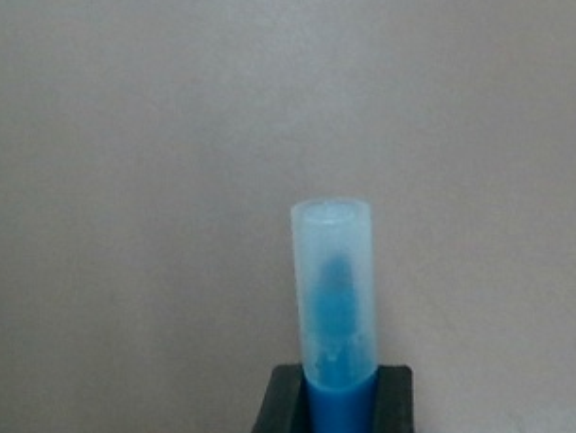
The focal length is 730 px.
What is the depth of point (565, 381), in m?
0.294
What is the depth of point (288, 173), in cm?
34.0
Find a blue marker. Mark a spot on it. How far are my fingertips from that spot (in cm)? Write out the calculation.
Where the fingertips would meet: pixel (341, 413), depth ≈ 16.4 cm
Blue marker: pixel (333, 229), depth ≈ 13.8 cm
Forward = object depth - fingertip depth = 13.8 - 16.4 = -2.6 cm
Right of the fingertips ≈ 0.0 cm
Down from the fingertips ≈ -4.4 cm
Distance = √(forward² + right² + down²) = √((-2.6)² + 0.0² + (-4.4)²) = 5.1 cm
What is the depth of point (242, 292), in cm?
31.5
